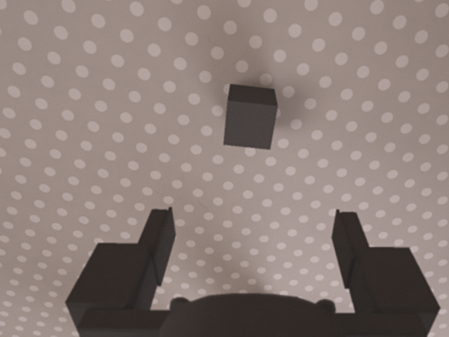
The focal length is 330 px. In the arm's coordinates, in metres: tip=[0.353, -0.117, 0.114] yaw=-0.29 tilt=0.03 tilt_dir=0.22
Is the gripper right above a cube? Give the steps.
Cube: at (250, 116)
Going straight down, the gripper lands at: (252, 120)
Offset right in the picture ~ -0.002 m
Offset up in the picture ~ 0.003 m
Picture right, in the arm's axes = (cos(yaw), sin(yaw)) = (cos(-0.29), sin(-0.29)) = (0.958, -0.286)
Picture up, in the arm's axes = (-sin(yaw), cos(yaw)) = (0.286, 0.958)
Move = offset right * picture right + offset up * picture up = -0.002 * (0.958, -0.286) + 0.003 * (0.286, 0.958) = (-0.001, 0.003) m
New position = tip + move = (0.353, -0.117) + (-0.001, 0.003) = (0.352, -0.114) m
Distance to move = sqrt((-0.001)**2 + 0.003**2) = 0.003 m
Lined up (within 0.02 m)? 0.003 < 0.02, so yes
